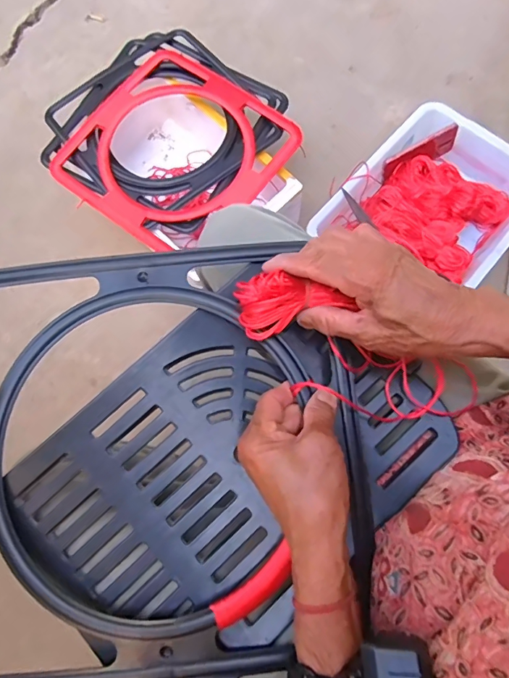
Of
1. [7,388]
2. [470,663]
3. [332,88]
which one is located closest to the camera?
[470,663]

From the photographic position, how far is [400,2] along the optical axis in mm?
1070

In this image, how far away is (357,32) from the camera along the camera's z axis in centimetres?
106.7

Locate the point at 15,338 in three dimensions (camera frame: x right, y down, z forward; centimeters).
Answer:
(-46.4, -0.1, 84.7)

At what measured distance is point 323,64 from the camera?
105.5cm

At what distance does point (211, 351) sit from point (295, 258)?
0.114 m

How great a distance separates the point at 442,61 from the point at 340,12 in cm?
30.6

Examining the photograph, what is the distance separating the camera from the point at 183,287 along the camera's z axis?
1.200 ft

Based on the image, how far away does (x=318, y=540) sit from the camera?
0.906 feet

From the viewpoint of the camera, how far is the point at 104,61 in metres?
1.079

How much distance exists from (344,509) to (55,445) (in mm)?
234

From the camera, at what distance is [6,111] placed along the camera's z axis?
1018mm

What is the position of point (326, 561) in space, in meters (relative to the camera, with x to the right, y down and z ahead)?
(0.045, 0.137, 0.274)

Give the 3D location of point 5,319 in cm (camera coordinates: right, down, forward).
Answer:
(-47.4, -3.7, 82.9)

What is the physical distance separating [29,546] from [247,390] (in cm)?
20.9

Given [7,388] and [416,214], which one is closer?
[7,388]

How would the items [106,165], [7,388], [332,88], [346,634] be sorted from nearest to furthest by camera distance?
[346,634] < [7,388] < [106,165] < [332,88]

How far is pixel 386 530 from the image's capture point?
13.13 inches

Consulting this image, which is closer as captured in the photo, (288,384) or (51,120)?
(288,384)

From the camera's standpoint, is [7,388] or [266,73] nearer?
[7,388]

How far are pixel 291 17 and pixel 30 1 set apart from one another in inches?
27.02

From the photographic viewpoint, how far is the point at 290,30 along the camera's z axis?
1100 mm

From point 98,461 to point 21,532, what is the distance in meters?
0.076
